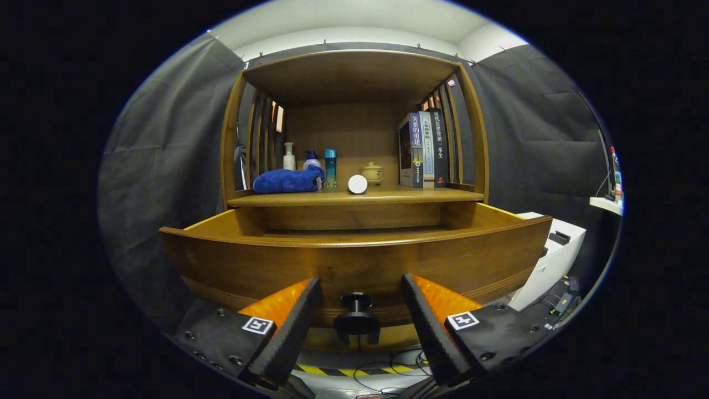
The straight-line distance between the white pump bottle at (288, 157) and the wooden drawer at (354, 260) is 0.605 meters.
Measured from the camera, the closer of the white pump bottle at (288, 157) and the wooden drawer at (354, 260) is the wooden drawer.
Of the countertop at (354, 197) and the spot at (452, 113), nearest the camera position is the countertop at (354, 197).
